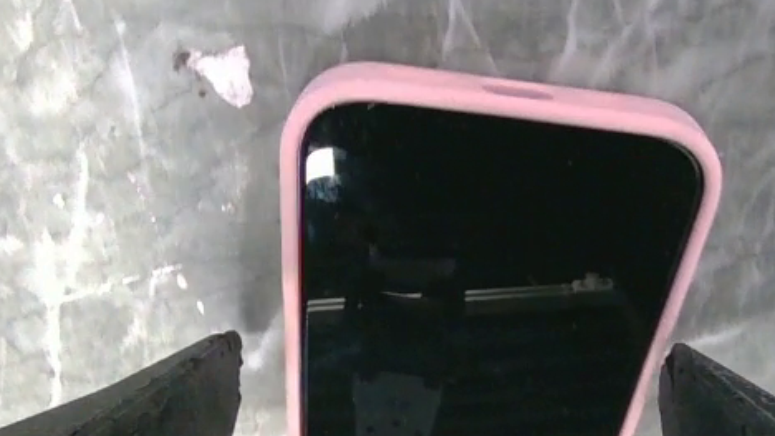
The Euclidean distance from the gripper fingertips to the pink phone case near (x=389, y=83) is 2 in.
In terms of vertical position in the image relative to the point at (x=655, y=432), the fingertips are further up.
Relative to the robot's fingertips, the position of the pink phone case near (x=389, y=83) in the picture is higher.
